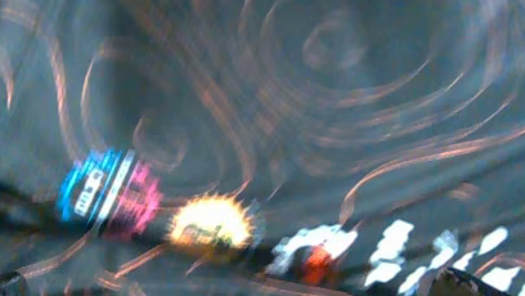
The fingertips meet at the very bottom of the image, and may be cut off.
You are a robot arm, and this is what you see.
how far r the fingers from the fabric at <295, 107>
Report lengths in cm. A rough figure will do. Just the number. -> 12
